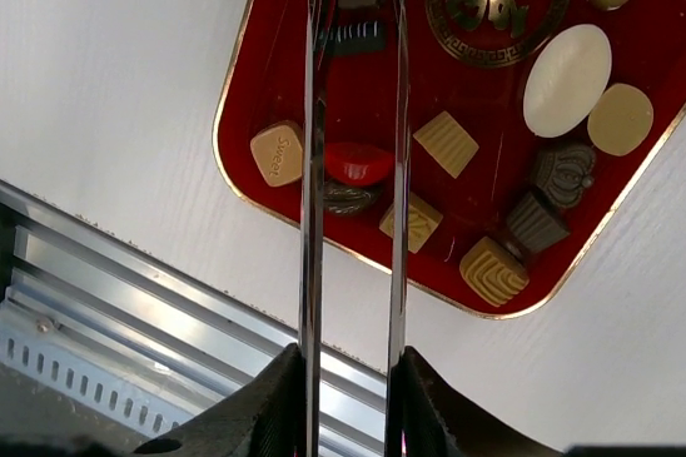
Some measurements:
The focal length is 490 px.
> Does the gripper lie to the right of the dark red tray at (x=227, y=125) in the frame? Return a boolean.
True
> Quick check: if the gripper pushes 7 inches straight ahead, do the fingertips go beyond the tan square? Return a boolean.
True
> Judging by the picture, is the gripper right of the tan square or left of it?
right
